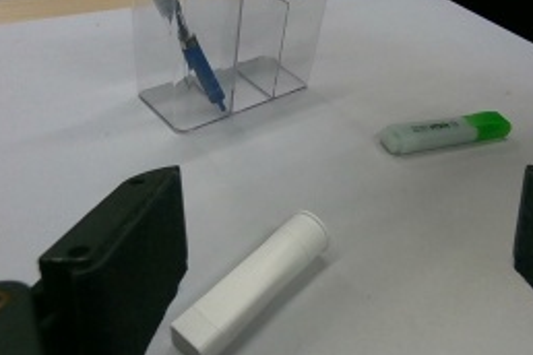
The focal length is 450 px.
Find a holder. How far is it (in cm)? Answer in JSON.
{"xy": [246, 3], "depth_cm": 27.5}
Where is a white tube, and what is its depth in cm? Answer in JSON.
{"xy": [207, 327], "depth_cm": 18.6}
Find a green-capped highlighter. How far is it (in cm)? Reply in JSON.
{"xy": [420, 135], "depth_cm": 33.5}
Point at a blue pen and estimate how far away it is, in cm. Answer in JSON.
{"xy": [193, 58], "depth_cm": 27.3}
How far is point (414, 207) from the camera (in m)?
0.295
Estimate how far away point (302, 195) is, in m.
0.284
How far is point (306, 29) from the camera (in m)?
0.335
